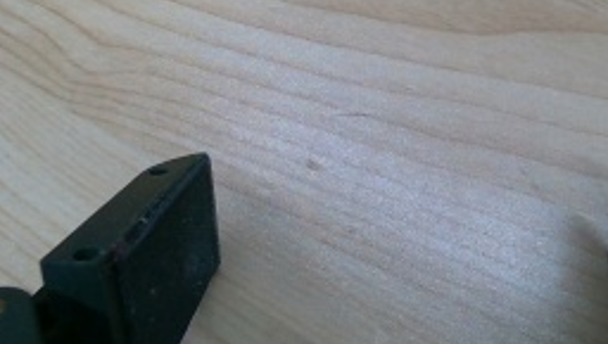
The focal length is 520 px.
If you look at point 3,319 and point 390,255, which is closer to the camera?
point 3,319

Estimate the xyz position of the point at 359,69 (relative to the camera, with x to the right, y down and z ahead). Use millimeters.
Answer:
(13, -24, 121)

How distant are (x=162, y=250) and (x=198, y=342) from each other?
3.4 cm

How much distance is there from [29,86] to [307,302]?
0.278 ft

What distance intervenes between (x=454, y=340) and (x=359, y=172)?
3.9 cm

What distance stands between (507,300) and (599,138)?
43 millimetres

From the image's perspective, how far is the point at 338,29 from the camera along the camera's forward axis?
0.418 ft

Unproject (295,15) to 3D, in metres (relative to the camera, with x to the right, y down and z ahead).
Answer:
(-0.002, -0.040, 0.131)

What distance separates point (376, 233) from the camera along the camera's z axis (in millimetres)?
102

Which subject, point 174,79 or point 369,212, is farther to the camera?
point 174,79

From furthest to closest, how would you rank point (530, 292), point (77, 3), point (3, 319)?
point (77, 3) → point (530, 292) → point (3, 319)

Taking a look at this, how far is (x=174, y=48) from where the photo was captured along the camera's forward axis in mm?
130

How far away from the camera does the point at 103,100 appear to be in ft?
0.411

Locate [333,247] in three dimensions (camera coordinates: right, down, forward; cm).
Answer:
(0.6, 1.5, 10.2)

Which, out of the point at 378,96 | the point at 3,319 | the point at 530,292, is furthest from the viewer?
the point at 378,96

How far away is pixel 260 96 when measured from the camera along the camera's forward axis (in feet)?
0.397

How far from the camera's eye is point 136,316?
6.5cm

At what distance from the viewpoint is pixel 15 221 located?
114 mm

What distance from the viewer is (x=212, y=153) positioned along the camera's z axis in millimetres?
115

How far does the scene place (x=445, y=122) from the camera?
11.2 centimetres

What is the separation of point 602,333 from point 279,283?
0.061 m

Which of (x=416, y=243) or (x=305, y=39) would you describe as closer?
(x=416, y=243)
